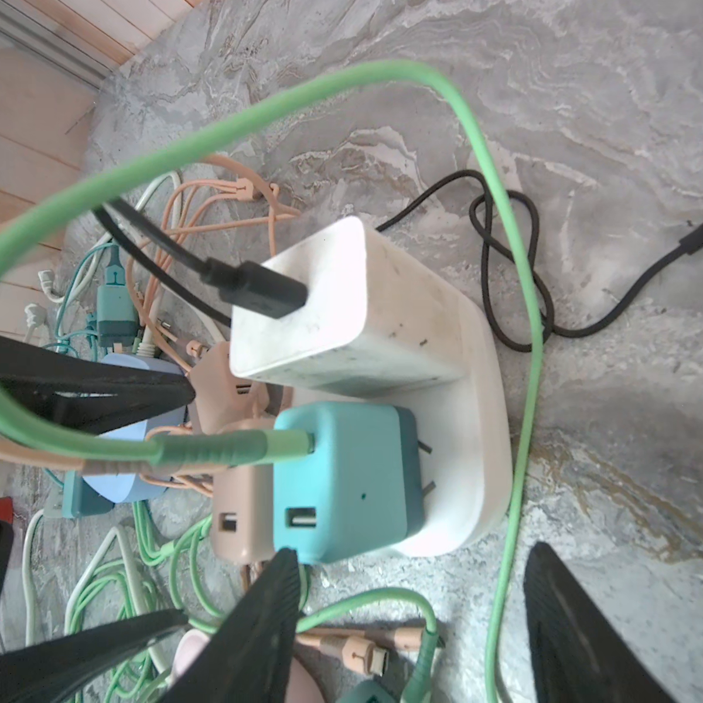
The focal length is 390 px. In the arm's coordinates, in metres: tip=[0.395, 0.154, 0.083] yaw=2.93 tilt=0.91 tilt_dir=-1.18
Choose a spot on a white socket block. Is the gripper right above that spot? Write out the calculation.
White socket block: at (372, 335)
Spot straight below the gripper: (465, 540)
Offset right in the picture: about 0.005 m (as if seen from straight overhead; perspective puts the point's pixel left of the landing spot)
Offset up in the picture: about 0.050 m
Picture right, in the arm's axes = (cos(yaw), sin(yaw)) = (cos(2.93), sin(2.93)) = (-0.978, 0.210)
Picture up, in the arm's axes = (-sin(yaw), cos(yaw)) = (-0.210, -0.978)
Move = offset right * picture right + offset up * picture up = 0.005 * (-0.978, 0.210) + 0.050 * (-0.210, -0.978) = (-0.015, -0.048) m
Target = tip + move = (0.395, 0.154) + (-0.015, -0.048) = (0.380, 0.106) m
Length of the move = sqrt((-0.015)^2 + (-0.048)^2) = 0.050 m
Lined up (within 0.02 m)? 0.050 >= 0.02, so no
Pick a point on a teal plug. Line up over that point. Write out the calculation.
Teal plug: at (349, 508)
Spot straight below the gripper: (465, 540)
Offset right in the picture: about -0.014 m
Offset up in the picture: about 0.012 m
Picture right, in the arm's axes = (cos(yaw), sin(yaw)) = (cos(2.93), sin(2.93)) = (-0.978, 0.210)
Picture up, in the arm's axes = (-sin(yaw), cos(yaw)) = (-0.210, -0.978)
Move = offset right * picture right + offset up * picture up = -0.014 * (-0.978, 0.210) + 0.012 * (-0.210, -0.978) = (0.011, -0.015) m
Target = tip + move = (0.395, 0.154) + (0.011, -0.015) = (0.406, 0.139) m
Length of the move = sqrt(0.011^2 + (-0.015)^2) = 0.019 m
Already lined up (within 0.02 m)? 0.019 < 0.02, so yes
